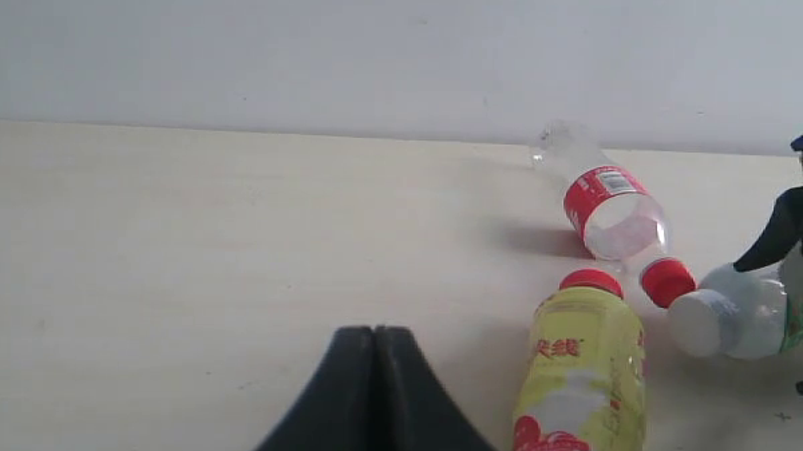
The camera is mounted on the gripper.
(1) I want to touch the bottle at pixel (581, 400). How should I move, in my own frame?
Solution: Right 9.6 cm, down 12.5 cm, forward 15.8 cm
